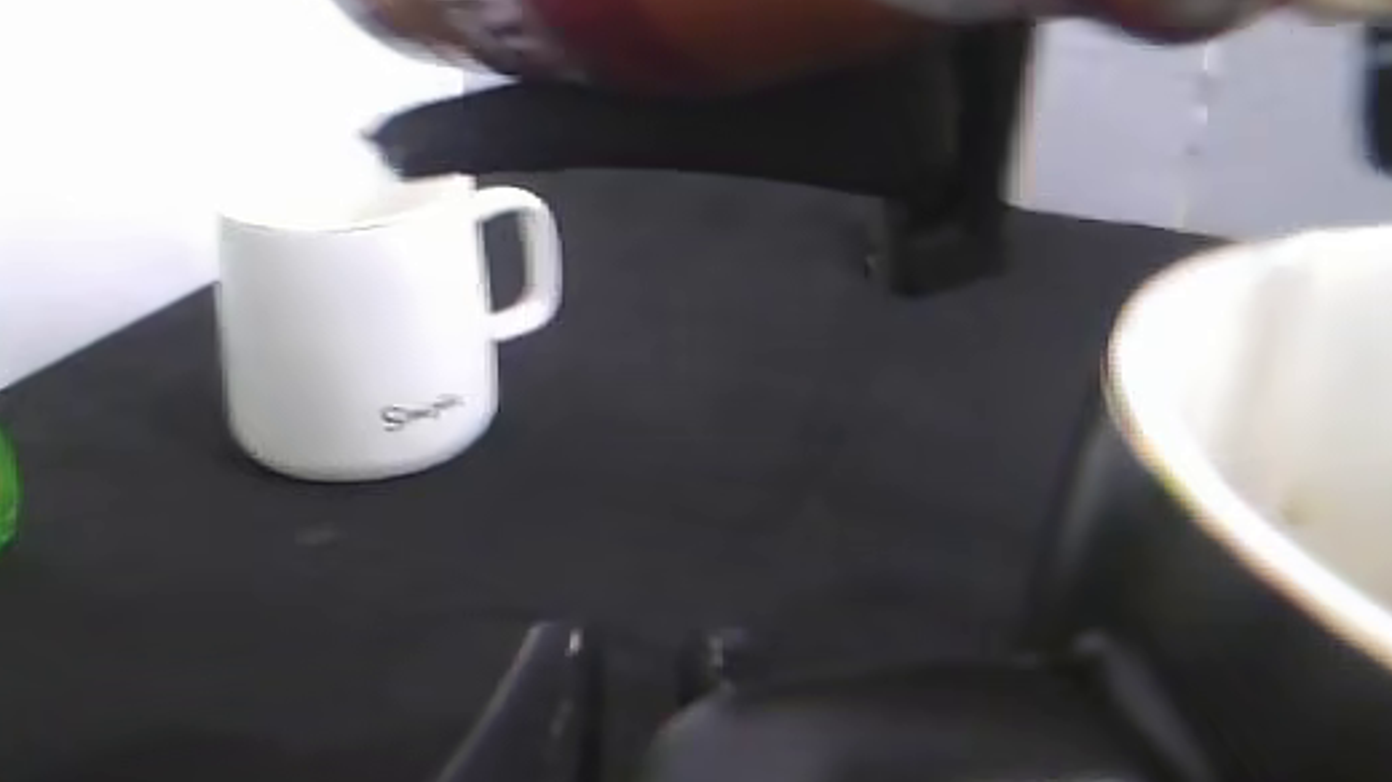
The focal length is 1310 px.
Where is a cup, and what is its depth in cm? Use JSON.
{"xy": [360, 325], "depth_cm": 41.4}
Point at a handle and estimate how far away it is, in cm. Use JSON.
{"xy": [534, 311], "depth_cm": 49.0}
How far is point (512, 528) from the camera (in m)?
0.40
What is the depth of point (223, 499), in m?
0.42
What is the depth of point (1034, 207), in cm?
65.8
